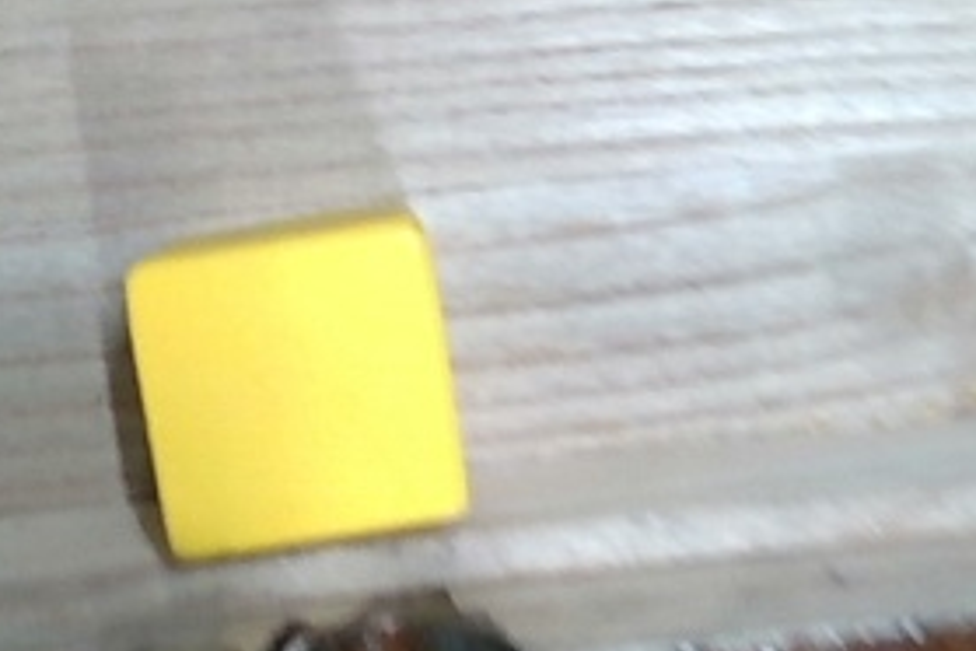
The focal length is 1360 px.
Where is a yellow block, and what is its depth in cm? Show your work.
Pixel: (292, 362)
Opposite edges: (271, 230), (323, 541)
Span in the image = √((323 - 271)² + (541 - 230)²) = 315 px
Physical span ≈ 5.1 cm
Depth = focal length × physical span / span in the image = 1360 × 5.1 / 315 = 22.0 cm
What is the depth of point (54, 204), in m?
0.261
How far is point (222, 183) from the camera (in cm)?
26.2
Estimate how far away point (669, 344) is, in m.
0.266
